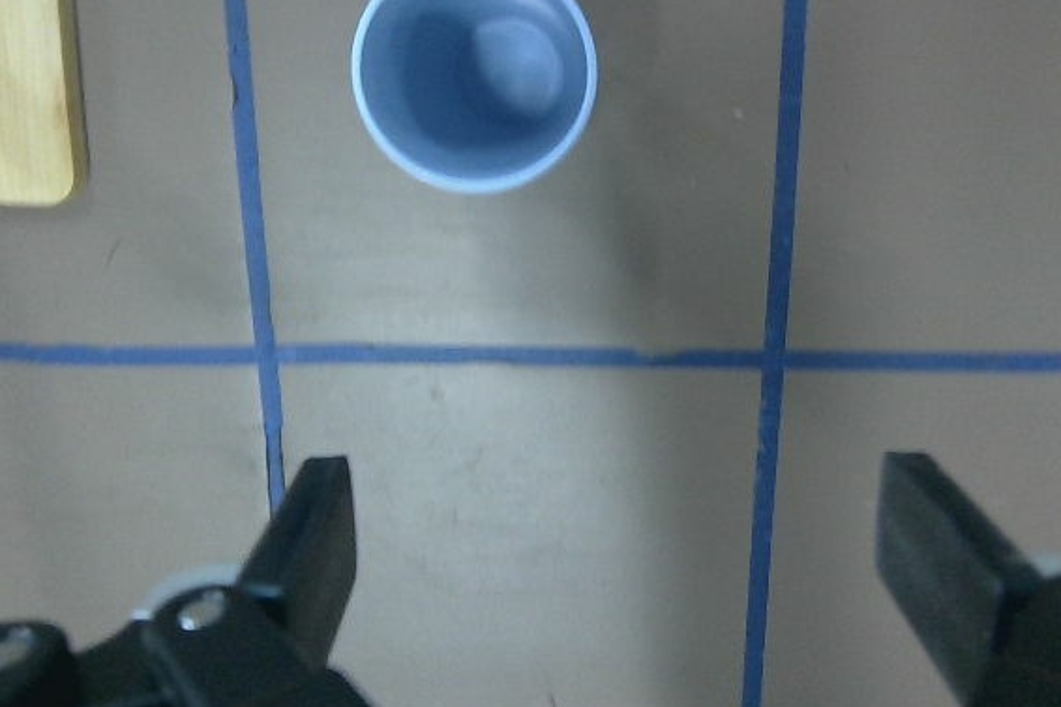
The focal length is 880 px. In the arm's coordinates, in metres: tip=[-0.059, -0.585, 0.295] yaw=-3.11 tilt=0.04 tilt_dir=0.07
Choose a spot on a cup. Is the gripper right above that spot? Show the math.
Cup: pixel (475, 66)
Where the gripper would land: (612, 235)
Offset right in the image ~ -0.060 m
Offset up in the image ~ 0.076 m
Image right, in the arm's axes = (cos(yaw), sin(yaw)) = (cos(-3.11), sin(-3.11)) = (-1.000, -0.032)
Image up, in the arm's axes = (-sin(yaw), cos(yaw)) = (0.032, -1.000)
Move = offset right * image right + offset up * image up = -0.060 * (-1.000, -0.032) + 0.076 * (0.032, -1.000) = (0.062, -0.074) m
Goal = tip + move = (-0.059, -0.585) + (0.062, -0.074) = (0.003, -0.659) m
Length of the move = sqrt(0.062**2 + (-0.074)**2) = 0.097 m
Lined up (within 0.02 m)? 0.097 >= 0.02, so no
